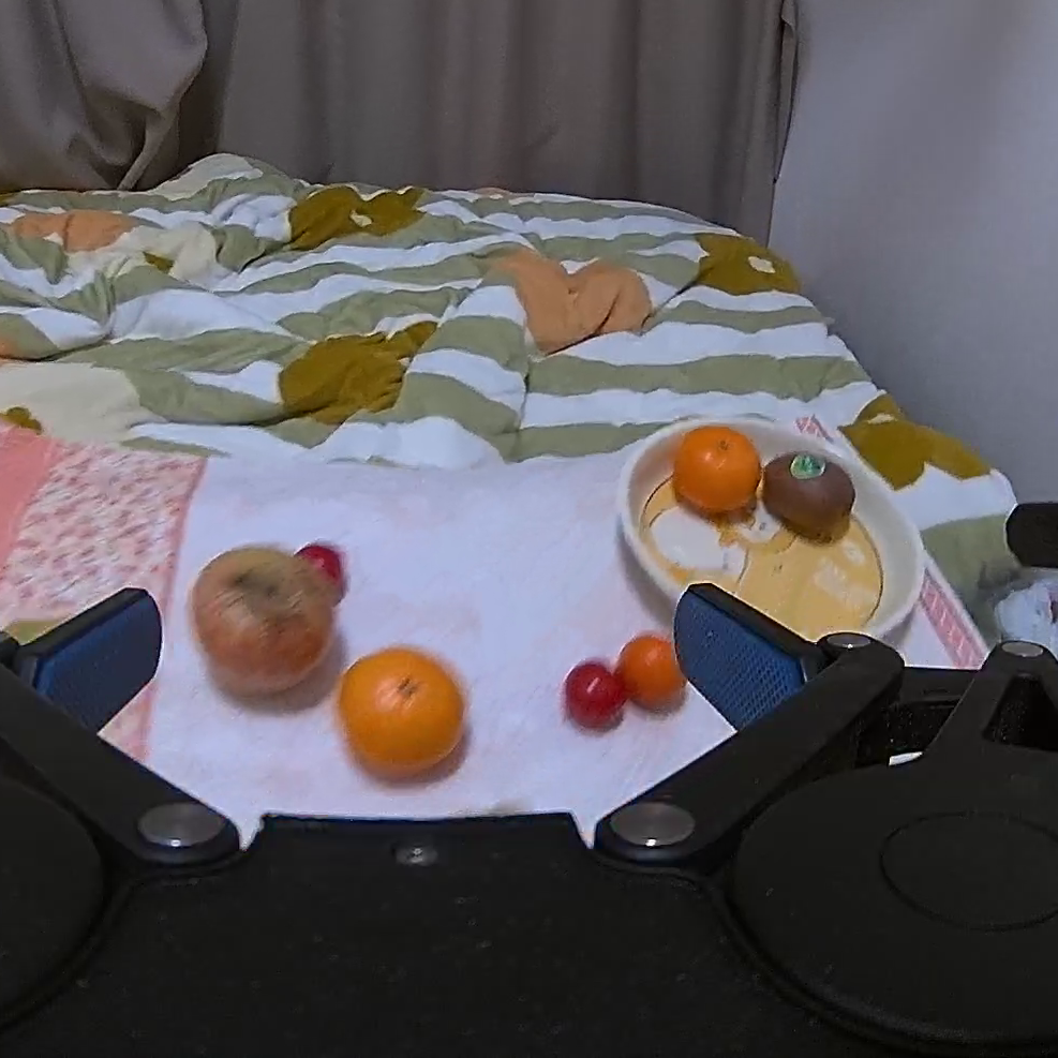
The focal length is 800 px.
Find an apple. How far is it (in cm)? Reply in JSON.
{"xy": [259, 619], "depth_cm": 34.4}
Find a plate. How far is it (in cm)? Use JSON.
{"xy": [900, 555], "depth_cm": 43.0}
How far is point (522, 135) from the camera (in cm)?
150.3
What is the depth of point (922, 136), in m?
0.968
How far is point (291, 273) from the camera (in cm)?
112.6
